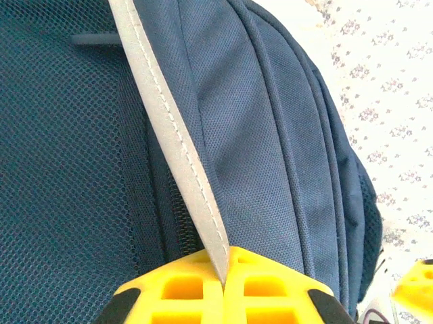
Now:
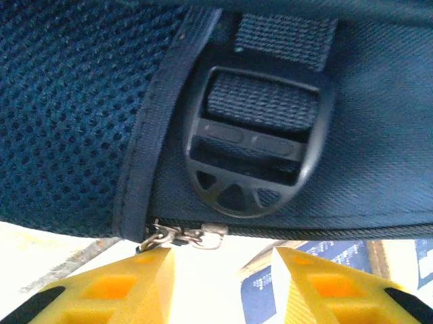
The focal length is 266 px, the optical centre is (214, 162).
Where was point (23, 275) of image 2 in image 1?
out of view
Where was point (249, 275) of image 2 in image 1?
out of view
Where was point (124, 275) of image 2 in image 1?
on the gripper
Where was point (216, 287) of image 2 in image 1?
out of view
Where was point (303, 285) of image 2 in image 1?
on the gripper
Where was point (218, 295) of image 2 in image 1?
out of view
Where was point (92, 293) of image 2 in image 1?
on the gripper
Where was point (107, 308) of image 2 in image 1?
on the gripper
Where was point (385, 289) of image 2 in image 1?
on the gripper
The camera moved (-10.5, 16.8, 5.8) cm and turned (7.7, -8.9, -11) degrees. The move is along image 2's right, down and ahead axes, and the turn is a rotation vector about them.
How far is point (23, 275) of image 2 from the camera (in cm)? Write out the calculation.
Same point in image 1: out of view, so can't triangulate
Depth ≈ 14.1 cm
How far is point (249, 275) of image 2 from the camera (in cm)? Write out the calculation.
Same point in image 1: out of view, so can't triangulate
Depth ≈ 22.4 cm
